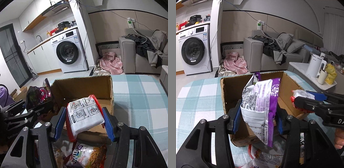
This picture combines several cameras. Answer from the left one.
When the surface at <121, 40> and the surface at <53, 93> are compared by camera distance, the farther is the surface at <121, 40>.
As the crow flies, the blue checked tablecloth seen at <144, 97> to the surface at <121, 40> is 52 inches.
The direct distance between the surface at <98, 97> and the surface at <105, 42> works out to 93 inches.
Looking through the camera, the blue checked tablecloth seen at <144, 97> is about 10 inches away.
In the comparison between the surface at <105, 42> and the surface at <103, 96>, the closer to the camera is the surface at <103, 96>.
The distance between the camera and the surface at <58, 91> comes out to 12 inches.
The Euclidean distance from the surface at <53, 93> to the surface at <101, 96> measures 7 inches.
